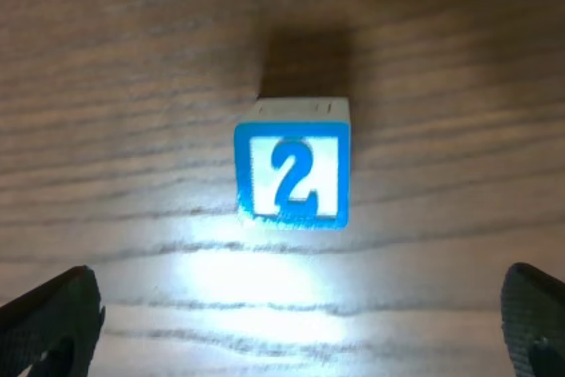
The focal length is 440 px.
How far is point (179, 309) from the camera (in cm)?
16.7
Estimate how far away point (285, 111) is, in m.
0.123
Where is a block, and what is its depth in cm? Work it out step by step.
Location: (293, 133)
Opposite edges: (235, 163), (349, 163)
Size in pixels = 349 - 235 = 114 px
Physical size ≈ 3.0 cm
Distance = focal length × physical size / size in pixels = 440 × 3.0 / 114 = 11.6 cm
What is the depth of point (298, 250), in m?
0.155
